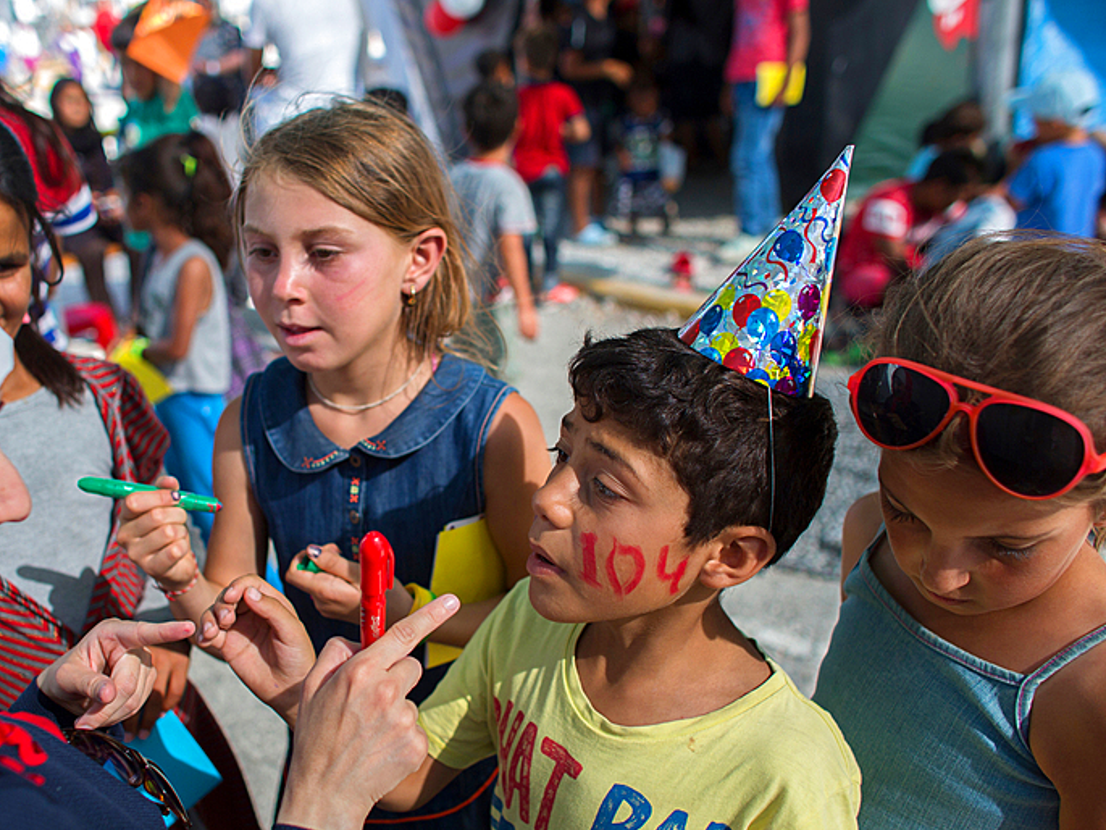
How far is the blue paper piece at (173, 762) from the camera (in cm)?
177.2
